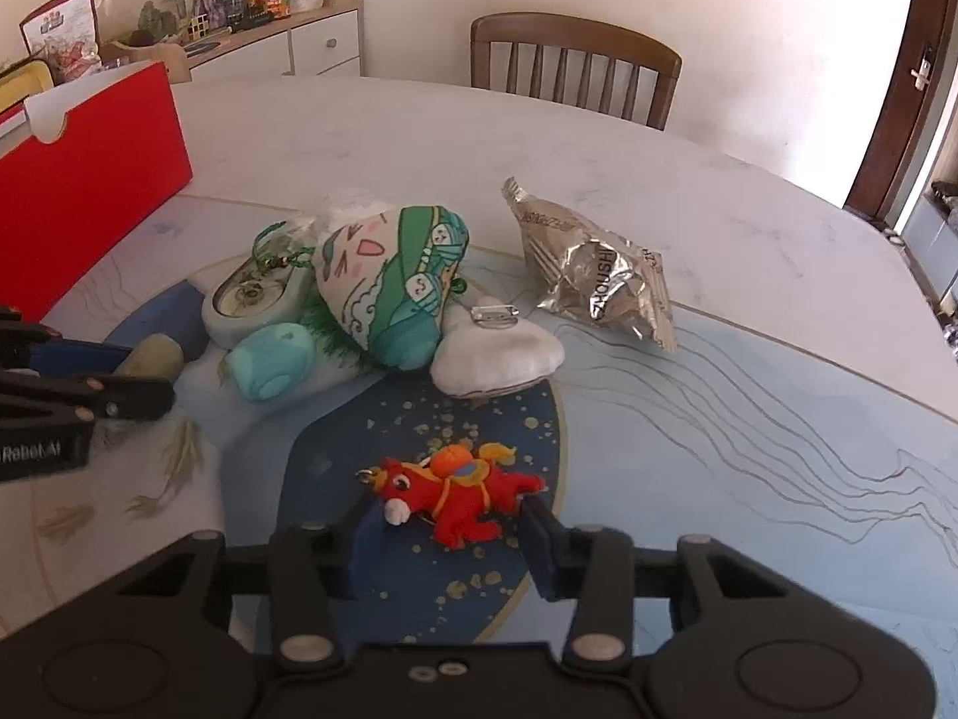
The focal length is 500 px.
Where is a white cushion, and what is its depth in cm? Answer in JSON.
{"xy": [498, 353], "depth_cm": 18.4}
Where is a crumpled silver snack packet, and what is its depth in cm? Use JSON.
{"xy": [598, 270], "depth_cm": 20.4}
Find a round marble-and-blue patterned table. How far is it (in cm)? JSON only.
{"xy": [764, 403], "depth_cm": 20.5}
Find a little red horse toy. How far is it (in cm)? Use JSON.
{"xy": [459, 499], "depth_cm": 14.3}
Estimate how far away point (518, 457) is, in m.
0.185
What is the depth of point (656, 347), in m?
0.225
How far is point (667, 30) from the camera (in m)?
0.781
